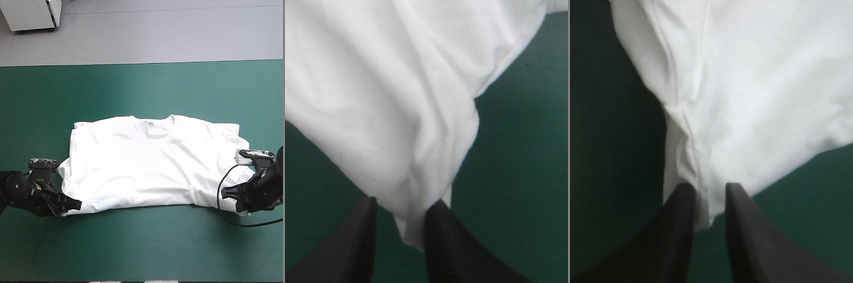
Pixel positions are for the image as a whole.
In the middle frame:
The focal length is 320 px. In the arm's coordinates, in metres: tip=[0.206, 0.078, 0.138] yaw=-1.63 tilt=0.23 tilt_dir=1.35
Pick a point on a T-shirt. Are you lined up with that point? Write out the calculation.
T-shirt: pixel (352, 92)
Spot straight below the gripper: (423, 159)
Error right in the picture ≈ -0.032 m
Error up in the picture ≈ 0.039 m
Picture right, in the arm's axes = (cos(yaw), sin(yaw)) = (cos(-1.63), sin(-1.63)) = (-0.059, -0.998)
Picture up, in the arm's axes = (-sin(yaw), cos(yaw)) = (0.998, -0.059)
Move = error right × picture right + error up × picture up = -0.032 × (-0.059, -0.998) + 0.039 × (0.998, -0.059) = (0.041, 0.030) m
New position = tip + move = (0.206, 0.078) + (0.041, 0.030) = (0.247, 0.108) m
Length of the move = √(0.041² + 0.030²) = 0.051 m
Lined up (within 0.02 m)? 0.051 ≥ 0.02, so no
